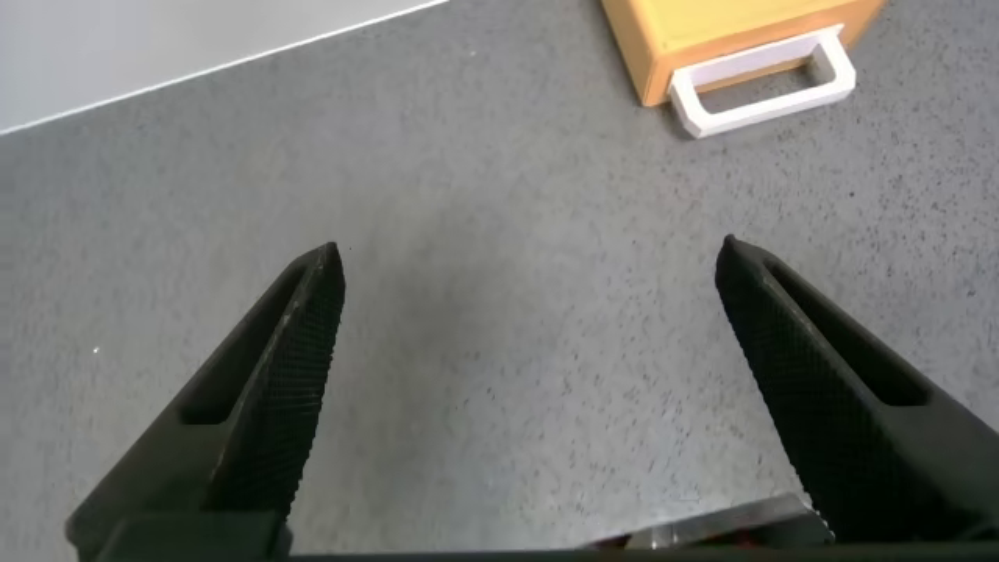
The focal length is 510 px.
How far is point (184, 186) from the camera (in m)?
0.534
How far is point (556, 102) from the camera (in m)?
0.505
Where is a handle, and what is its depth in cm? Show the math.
Location: (817, 44)
Edge pixels: (675, 107), (848, 60)
Size in pixels = √((848 − 675)² + (107 − 60)²) = 179 px
Actual size ≈ 15.2 cm
Depth = focal length × actual size / size in pixels = 510 × 15.2 / 179 = 43.3 cm
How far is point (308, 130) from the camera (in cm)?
53.4
